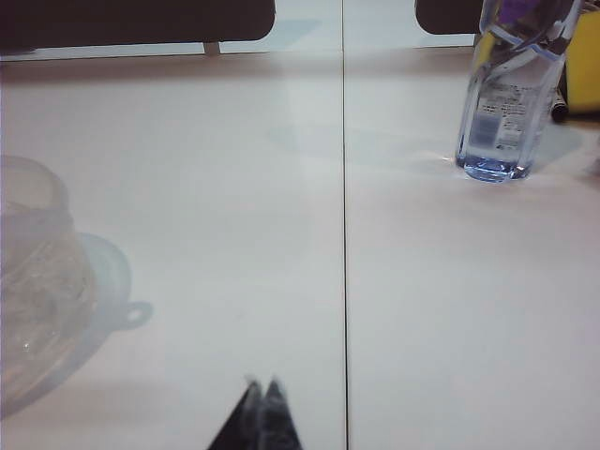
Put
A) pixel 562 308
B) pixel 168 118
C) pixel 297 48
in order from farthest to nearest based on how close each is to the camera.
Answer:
pixel 297 48 → pixel 168 118 → pixel 562 308

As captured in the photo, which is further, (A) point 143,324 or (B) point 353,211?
(B) point 353,211

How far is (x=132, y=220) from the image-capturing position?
0.337 m

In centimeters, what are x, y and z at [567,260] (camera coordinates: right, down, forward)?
(17.1, 2.4, 27.9)

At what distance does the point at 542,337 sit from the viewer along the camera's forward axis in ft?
0.767

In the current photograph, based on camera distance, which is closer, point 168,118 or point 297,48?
point 168,118

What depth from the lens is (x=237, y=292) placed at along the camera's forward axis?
27.1 cm

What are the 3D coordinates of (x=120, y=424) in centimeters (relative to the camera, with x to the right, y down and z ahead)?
(-8.9, 9.7, 20.7)

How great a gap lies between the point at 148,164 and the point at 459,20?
46.4 cm

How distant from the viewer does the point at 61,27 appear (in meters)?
0.635

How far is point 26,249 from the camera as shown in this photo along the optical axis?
0.211 metres

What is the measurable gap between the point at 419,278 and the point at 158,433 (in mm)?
171

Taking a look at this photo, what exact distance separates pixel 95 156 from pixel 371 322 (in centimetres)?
32.6

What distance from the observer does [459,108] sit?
0.467 meters

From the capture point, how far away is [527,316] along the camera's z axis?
246 millimetres

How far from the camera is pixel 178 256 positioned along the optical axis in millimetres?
301

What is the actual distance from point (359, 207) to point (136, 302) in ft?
0.572
